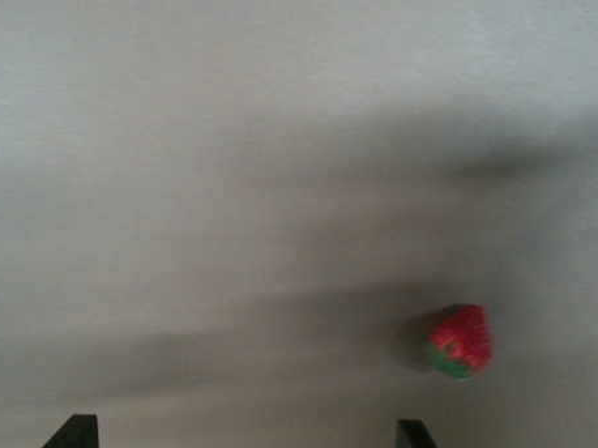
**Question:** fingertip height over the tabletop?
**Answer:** I'd estimate 95 mm.

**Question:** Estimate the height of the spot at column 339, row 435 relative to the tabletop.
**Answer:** It's 0 mm up.

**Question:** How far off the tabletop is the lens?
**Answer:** It's 239 mm up.

